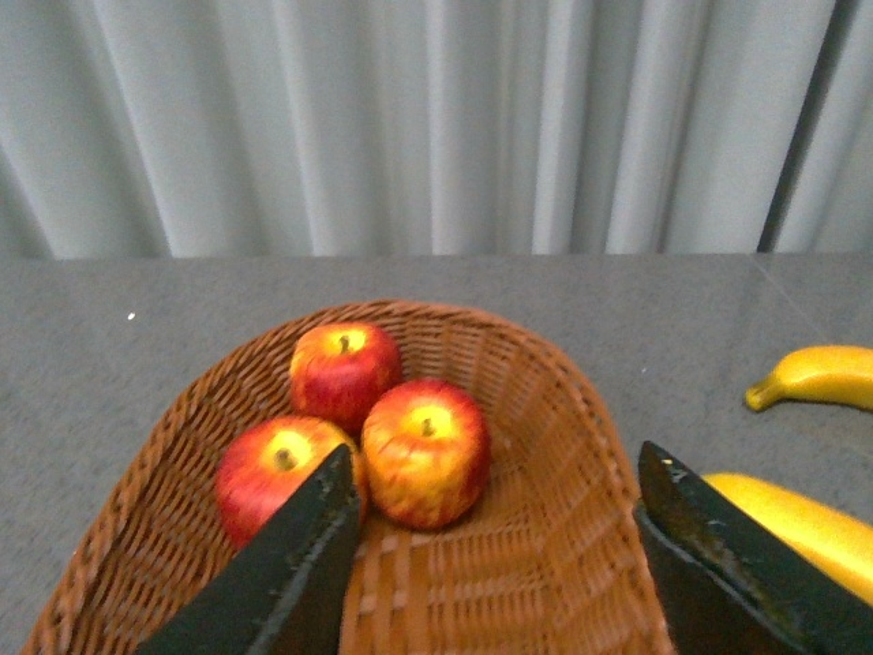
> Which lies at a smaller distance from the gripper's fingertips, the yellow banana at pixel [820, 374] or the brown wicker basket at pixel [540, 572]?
The brown wicker basket
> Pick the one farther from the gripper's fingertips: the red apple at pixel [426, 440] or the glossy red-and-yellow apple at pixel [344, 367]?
The glossy red-and-yellow apple
